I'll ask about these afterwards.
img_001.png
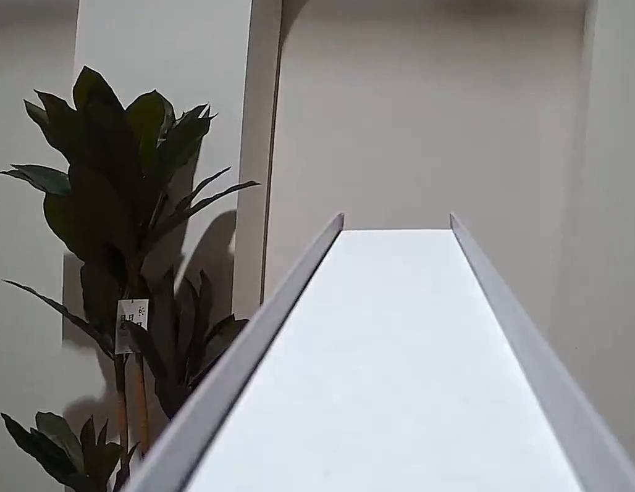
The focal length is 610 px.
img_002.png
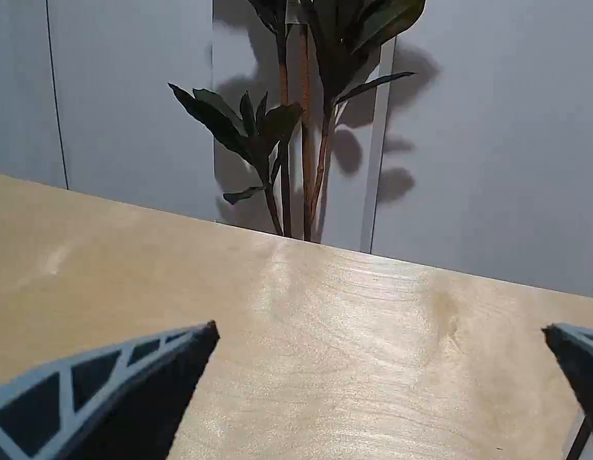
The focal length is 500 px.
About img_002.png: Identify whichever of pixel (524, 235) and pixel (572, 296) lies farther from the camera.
Pixel (524, 235).

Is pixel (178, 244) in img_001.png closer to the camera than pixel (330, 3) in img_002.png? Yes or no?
No.

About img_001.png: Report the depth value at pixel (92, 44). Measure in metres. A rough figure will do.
1.6 m.

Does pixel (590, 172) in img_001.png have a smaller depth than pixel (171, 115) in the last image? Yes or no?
Yes.

